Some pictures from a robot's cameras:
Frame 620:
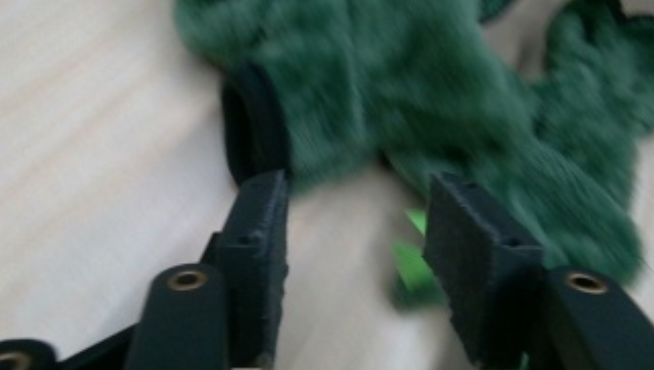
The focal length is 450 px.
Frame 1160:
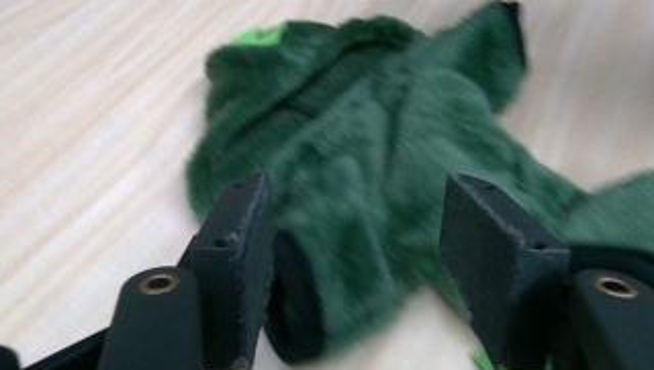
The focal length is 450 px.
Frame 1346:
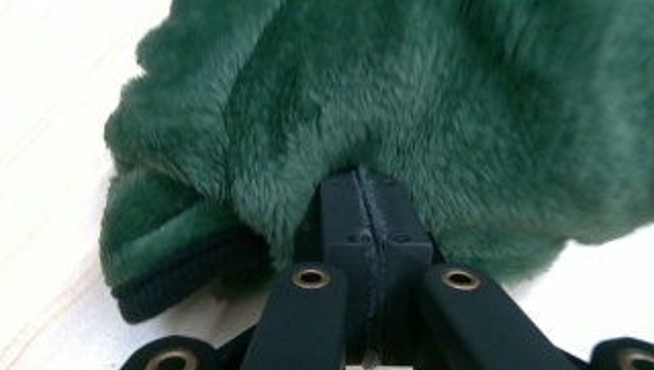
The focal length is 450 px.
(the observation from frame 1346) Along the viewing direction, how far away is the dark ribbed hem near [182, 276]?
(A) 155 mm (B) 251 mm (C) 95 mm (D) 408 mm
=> C
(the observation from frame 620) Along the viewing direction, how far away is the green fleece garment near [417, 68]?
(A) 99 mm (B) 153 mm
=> B
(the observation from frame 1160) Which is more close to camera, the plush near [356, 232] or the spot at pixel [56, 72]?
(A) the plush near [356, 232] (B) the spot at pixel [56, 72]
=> A
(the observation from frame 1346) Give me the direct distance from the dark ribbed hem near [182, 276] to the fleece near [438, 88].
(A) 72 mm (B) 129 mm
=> A
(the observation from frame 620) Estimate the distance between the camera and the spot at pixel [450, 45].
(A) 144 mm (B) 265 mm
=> A
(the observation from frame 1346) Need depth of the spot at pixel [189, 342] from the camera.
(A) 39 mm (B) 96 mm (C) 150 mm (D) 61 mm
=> D
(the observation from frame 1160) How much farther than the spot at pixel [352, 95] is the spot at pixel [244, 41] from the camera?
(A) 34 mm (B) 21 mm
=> A
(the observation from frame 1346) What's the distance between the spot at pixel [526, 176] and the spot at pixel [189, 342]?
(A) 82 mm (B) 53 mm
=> A
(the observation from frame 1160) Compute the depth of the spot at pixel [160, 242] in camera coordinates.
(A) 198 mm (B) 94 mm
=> A
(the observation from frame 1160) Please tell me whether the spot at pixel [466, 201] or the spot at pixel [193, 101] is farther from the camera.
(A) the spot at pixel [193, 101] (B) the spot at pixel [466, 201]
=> A
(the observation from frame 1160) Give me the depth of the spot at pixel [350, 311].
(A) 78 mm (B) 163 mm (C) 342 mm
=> B
